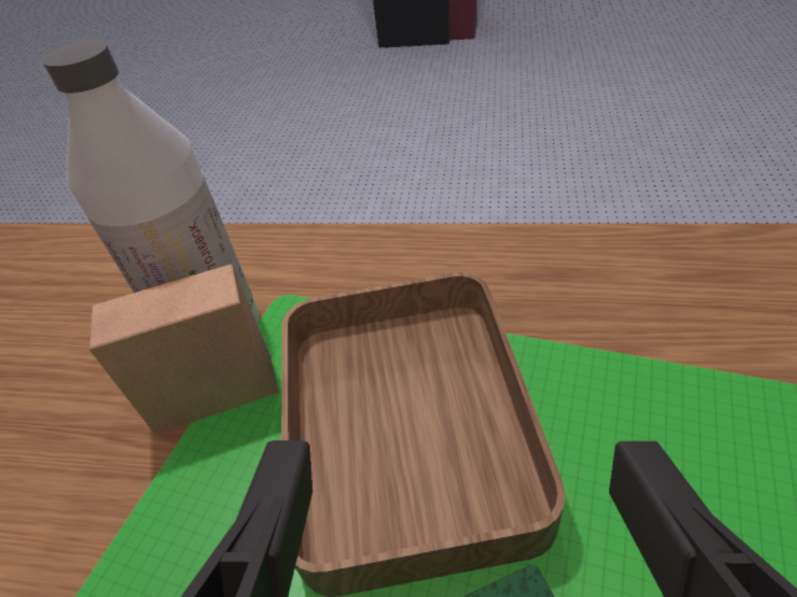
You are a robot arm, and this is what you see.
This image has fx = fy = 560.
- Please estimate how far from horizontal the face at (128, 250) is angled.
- 90 degrees.
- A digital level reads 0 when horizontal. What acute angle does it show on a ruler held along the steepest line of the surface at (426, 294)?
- 90 degrees.
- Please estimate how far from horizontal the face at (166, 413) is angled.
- 90 degrees.
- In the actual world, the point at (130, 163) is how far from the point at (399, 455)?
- 21 cm.
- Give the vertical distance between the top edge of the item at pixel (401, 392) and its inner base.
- 3 cm.
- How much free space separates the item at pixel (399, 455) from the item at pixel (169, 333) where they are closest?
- 1 cm.
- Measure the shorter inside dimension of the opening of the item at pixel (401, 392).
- 13 cm.
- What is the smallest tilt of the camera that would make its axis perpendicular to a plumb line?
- 45 degrees.
